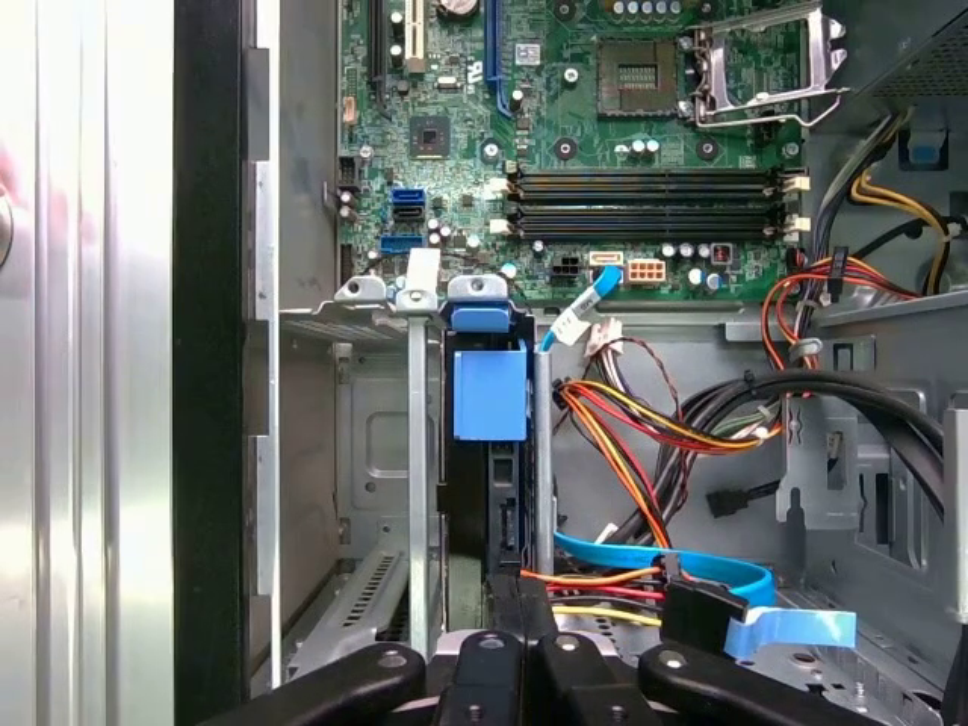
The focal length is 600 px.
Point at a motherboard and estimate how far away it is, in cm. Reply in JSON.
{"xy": [522, 136], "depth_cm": 31.4}
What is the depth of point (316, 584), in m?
0.27
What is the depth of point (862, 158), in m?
0.29
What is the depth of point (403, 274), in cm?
31.3
